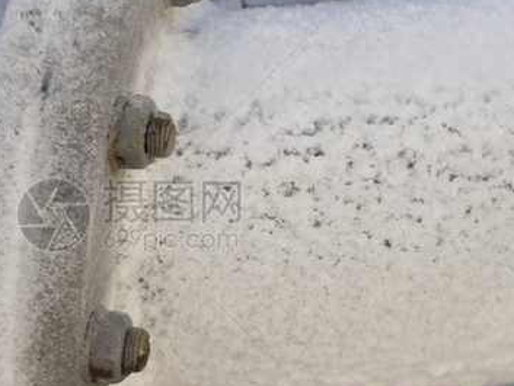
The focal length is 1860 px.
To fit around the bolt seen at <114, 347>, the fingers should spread 0.030 meters.
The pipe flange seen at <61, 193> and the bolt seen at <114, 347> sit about 0.072 meters from each other.
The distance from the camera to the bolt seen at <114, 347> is 0.779 meters.
